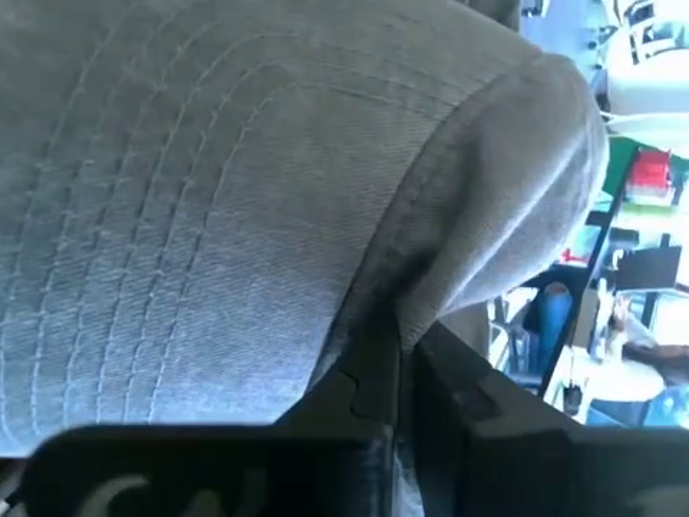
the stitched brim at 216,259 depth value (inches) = 4.5
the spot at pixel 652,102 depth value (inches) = 166.6
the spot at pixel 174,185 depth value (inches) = 4.3
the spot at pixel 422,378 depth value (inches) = 3.4
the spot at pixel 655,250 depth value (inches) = 85.9
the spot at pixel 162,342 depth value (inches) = 4.5
